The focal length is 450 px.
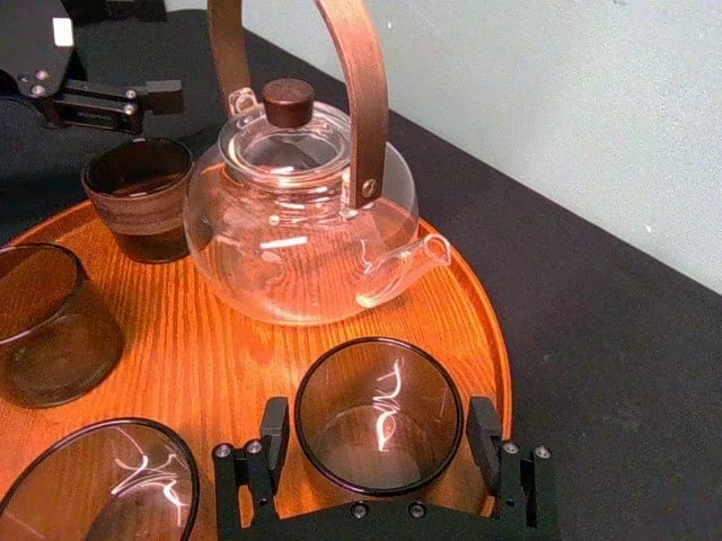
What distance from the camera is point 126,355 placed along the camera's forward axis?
258 mm

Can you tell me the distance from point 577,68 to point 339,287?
9.39 inches

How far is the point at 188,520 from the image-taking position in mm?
147

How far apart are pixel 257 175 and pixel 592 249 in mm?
251

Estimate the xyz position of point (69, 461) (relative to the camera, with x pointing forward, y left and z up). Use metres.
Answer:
(0.168, 0.112, -0.070)

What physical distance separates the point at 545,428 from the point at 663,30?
0.247 meters

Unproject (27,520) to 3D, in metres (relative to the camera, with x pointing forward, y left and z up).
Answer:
(0.156, 0.119, -0.086)

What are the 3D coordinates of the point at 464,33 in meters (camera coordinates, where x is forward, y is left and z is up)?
(0.371, -0.085, 0.206)

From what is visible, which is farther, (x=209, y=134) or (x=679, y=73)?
(x=209, y=134)

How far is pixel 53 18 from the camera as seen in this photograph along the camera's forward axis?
25.1 cm

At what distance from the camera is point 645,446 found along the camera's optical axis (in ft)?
0.753

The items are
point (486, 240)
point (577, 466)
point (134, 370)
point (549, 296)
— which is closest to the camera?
point (577, 466)

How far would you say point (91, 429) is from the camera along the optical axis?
0.551ft

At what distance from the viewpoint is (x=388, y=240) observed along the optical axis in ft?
0.777

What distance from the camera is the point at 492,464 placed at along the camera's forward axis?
151 mm

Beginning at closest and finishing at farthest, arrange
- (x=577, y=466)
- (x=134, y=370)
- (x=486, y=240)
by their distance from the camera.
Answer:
(x=577, y=466) < (x=134, y=370) < (x=486, y=240)

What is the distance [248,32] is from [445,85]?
1.234ft

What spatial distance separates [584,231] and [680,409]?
0.149 meters

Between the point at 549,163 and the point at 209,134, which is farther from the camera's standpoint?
the point at 209,134

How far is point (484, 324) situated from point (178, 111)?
22.4 cm

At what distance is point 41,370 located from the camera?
214 millimetres

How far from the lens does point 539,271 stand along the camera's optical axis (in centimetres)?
31.5

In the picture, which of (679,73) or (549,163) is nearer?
(679,73)
